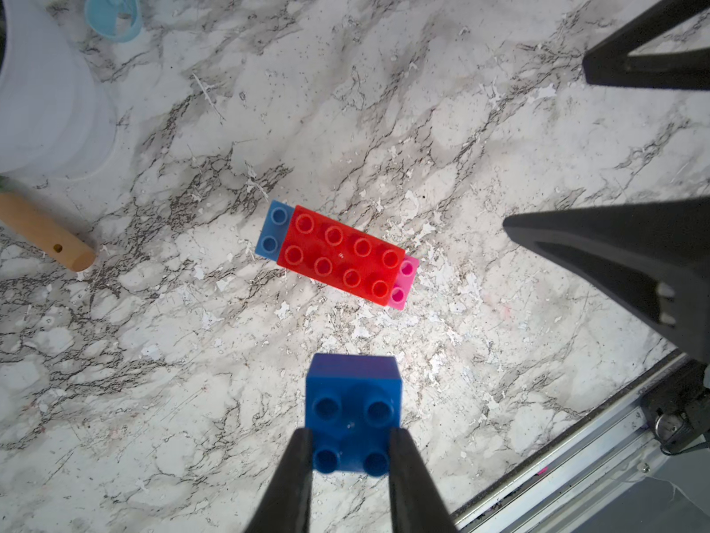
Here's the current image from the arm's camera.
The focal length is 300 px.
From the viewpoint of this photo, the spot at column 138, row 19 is 25.2 cm away.
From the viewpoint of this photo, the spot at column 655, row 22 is 11.7 cm away.
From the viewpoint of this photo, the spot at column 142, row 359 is 27.2 cm away.
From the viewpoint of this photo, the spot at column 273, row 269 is 28.7 cm away.
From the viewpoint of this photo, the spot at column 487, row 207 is 31.7 cm away.
